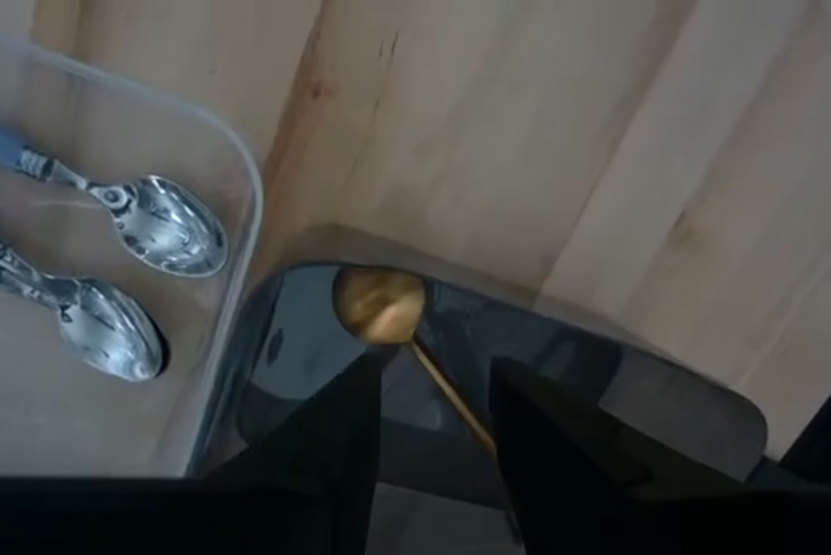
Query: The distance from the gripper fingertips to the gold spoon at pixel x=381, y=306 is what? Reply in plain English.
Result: Roughly 4.8 in.
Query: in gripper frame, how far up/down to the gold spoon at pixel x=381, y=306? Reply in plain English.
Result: You'd move 1.1 in down.
